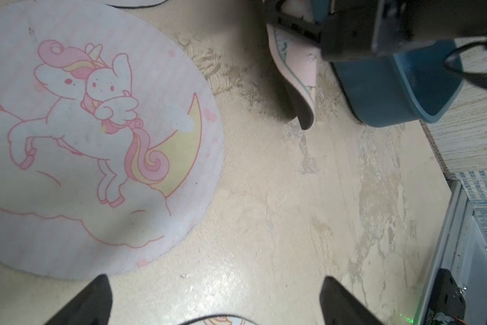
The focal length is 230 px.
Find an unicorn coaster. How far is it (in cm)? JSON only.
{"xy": [66, 138], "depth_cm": 14.0}
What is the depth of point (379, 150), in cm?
32.4
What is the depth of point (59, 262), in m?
0.128
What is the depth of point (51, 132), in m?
0.137
